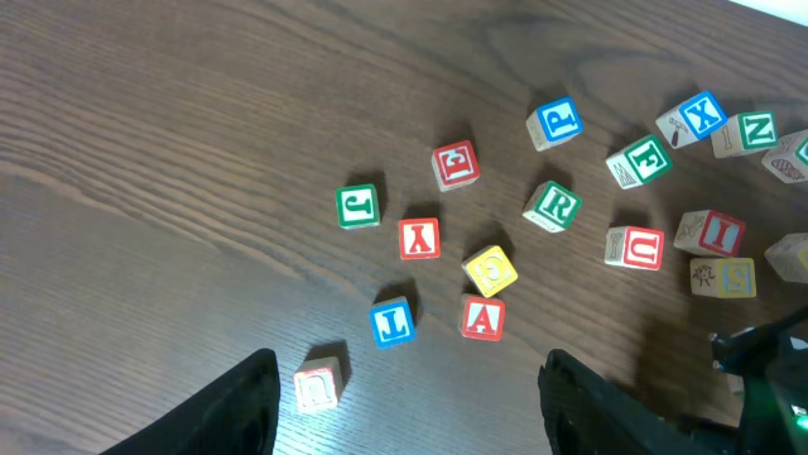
To line up with the blue-lettered cube near <392, 315>, the gripper should sidestep left.
For the yellow cube near <489, 269> to line up with the gripper, a person would need to move it in this view to the left.
